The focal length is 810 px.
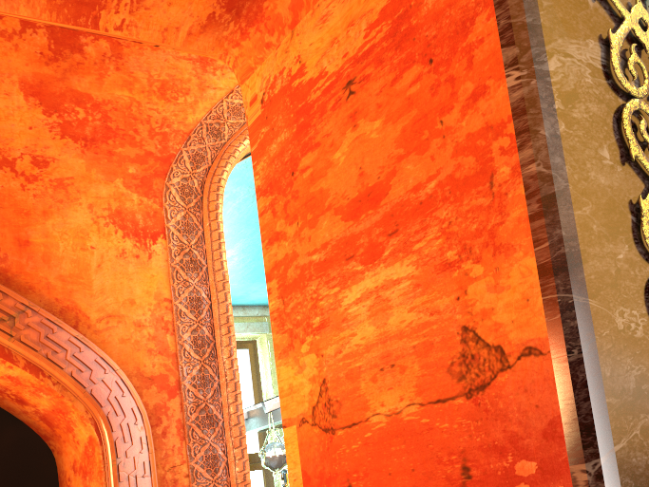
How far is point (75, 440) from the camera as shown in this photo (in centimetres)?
430

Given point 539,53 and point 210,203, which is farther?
point 210,203

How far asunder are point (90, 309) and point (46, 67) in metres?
1.23

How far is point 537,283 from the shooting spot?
1.37 meters

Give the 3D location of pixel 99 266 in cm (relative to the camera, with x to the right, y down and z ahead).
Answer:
(-107, 13, 432)

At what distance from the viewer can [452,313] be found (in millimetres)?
1581

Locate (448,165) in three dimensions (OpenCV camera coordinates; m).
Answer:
(0.24, -0.16, 1.62)

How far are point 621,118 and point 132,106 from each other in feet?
11.6

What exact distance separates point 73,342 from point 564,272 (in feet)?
10.5

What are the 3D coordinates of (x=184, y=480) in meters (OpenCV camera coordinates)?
(-0.67, 1.18, 4.16)

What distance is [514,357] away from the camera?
1415 mm

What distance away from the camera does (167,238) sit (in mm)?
4521

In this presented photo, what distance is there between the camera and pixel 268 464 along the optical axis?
9381mm

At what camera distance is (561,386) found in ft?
4.30

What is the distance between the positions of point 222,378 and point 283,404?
2.21m

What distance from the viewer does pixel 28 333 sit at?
4.04m

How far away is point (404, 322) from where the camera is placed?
1.73 m

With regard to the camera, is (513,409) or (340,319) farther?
(340,319)

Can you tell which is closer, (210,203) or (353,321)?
(353,321)

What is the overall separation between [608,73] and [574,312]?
0.52 meters

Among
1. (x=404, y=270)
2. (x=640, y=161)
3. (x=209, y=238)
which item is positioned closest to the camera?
(x=640, y=161)

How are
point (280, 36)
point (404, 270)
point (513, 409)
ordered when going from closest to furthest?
point (513, 409), point (404, 270), point (280, 36)

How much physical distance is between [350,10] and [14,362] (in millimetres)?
2706
